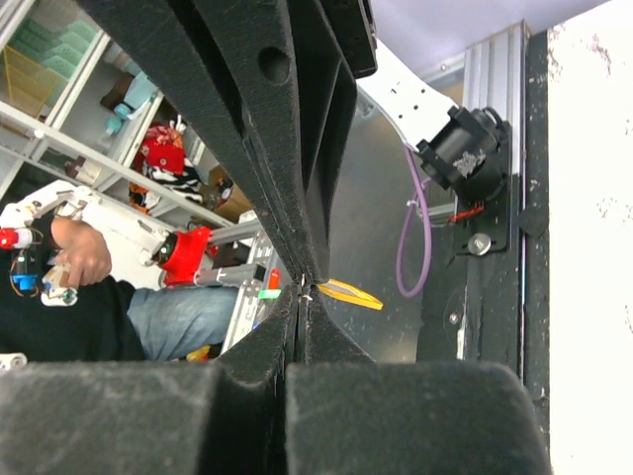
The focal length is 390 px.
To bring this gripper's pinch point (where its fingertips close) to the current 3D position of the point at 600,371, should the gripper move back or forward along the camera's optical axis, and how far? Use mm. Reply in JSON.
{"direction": "forward", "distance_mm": 215}

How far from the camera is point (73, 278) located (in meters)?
0.895

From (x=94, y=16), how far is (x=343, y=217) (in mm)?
640

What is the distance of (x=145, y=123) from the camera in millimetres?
1930

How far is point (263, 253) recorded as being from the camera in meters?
0.854

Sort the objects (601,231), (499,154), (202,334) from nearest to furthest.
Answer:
1. (601,231)
2. (499,154)
3. (202,334)

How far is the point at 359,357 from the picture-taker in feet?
0.261

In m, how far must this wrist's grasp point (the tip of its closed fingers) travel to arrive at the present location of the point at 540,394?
0.365

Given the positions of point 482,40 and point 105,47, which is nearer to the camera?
point 482,40

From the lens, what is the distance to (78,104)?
2085 mm

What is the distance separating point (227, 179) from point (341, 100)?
2.151 m

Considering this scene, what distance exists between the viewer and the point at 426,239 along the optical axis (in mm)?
492

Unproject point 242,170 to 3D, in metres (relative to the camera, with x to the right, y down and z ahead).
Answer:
(-0.024, -0.021, 0.120)

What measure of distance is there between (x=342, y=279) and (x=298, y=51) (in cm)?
54.5

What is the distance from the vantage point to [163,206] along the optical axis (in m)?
2.131

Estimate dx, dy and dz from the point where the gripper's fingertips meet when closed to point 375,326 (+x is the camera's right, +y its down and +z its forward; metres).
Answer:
(0.088, 0.107, 0.421)

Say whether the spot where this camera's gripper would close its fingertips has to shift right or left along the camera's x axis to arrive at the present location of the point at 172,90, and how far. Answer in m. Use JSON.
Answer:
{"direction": "left", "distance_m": 0.033}

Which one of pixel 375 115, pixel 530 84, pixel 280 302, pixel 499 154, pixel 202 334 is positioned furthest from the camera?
pixel 202 334

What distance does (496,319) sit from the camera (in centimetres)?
45.3

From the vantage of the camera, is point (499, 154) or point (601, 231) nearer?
point (601, 231)

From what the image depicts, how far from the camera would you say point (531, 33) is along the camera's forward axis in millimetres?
615

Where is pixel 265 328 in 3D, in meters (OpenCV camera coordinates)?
(-0.014, 0.023, 0.100)

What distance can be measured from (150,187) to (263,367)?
6.668 feet

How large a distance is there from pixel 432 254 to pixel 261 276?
1.281ft

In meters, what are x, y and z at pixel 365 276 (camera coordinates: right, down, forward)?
(0.074, 0.059, 0.622)

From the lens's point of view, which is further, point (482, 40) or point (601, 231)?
point (482, 40)

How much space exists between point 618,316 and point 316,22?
412 mm
